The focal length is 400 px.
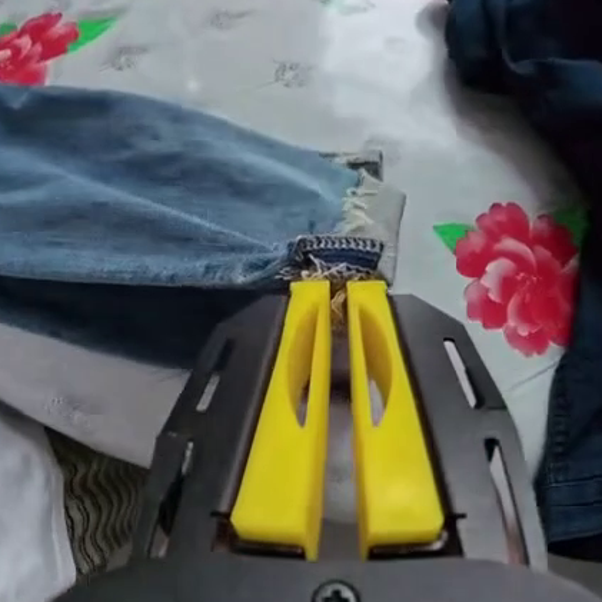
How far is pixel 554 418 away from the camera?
26.3 centimetres

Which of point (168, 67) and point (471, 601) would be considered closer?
point (471, 601)

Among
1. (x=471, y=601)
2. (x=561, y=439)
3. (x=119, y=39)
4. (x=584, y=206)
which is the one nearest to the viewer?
(x=471, y=601)

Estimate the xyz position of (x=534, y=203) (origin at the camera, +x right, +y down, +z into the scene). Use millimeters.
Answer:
(215, -89, 325)

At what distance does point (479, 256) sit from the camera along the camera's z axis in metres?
0.31

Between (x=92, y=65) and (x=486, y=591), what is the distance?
1.797 ft

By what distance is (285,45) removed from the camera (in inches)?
15.14

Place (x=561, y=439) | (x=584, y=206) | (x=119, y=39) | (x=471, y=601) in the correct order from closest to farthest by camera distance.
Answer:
(x=471, y=601) → (x=561, y=439) → (x=584, y=206) → (x=119, y=39)

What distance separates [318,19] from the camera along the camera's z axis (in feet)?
1.29

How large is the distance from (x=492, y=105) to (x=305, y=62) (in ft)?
0.66

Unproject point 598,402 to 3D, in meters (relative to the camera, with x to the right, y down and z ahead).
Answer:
(0.224, 0.078, 0.247)

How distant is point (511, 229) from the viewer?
319 millimetres

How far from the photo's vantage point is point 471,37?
0.32 metres

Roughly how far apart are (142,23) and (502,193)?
1.519 ft

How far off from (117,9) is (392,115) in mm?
400

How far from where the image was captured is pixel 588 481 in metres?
0.23

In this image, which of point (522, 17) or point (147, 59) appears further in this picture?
point (147, 59)

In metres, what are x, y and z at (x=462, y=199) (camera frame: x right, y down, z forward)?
(0.142, -0.089, 0.328)

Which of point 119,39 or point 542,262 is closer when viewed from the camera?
point 542,262

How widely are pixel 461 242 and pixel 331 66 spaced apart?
22.8 centimetres

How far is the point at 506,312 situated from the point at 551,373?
0.208ft

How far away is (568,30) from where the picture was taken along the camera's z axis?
0.911 ft

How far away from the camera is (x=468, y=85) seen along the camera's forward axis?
347 millimetres
